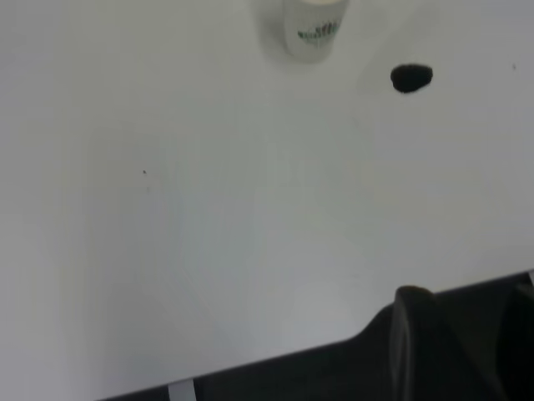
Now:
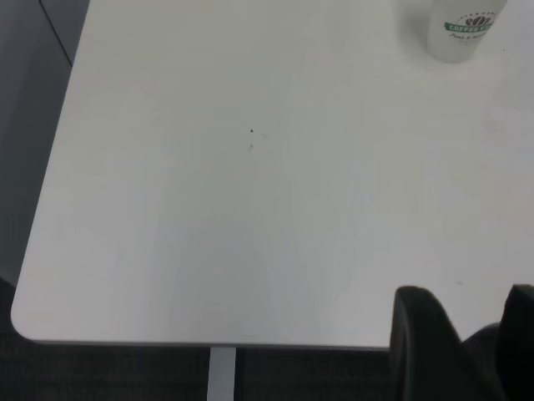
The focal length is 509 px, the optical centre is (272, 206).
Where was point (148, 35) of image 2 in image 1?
[12, 88]
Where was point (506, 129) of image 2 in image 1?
[370, 118]
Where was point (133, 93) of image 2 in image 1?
[12, 154]
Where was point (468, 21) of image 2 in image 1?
[317, 29]
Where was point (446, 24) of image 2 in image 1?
[299, 33]
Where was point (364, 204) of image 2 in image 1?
[260, 219]
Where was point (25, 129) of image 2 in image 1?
out of view
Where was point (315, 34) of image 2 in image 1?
[181, 55]
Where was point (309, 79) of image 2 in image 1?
[186, 104]
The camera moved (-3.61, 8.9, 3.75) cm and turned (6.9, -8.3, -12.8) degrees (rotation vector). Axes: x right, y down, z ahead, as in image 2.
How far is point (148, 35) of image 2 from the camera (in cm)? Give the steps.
Match in image 1: (12, 88)
Lens distortion: small
Corrected for the turn = (12, 88) rotated by (-6.9, 8.3, 12.8) degrees = (127, 113)
Shift in y = 113 - 35 = 78 px
Pixels from centre = 113 - 206 = -93 px
Depth = (focal length · move down - pixels from centre · move ahead) / shift = (509 · 8.9 - (-93) · 3.75) / 78 = (4530.1 - (-348.75)) / 78 = 4878.85 / 78 = 62.5 cm
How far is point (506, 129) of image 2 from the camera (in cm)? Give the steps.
Match in image 1: (370, 118)
Lens distortion: small
Corrected for the turn = (370, 118) rotated by (-6.9, 8.3, 12.8) degrees = (458, 210)
Shift in y = 210 - 129 = 81 px
Pixels from centre = 210 - 206 = 4 px
Depth = (focal length · move down - pixels from centre · move ahead) / shift = (509 · 8.9 - 4 · 3.75) / 81 = (4530.1 - 15) / 81 = 4515.1 / 81 = 55.7 cm
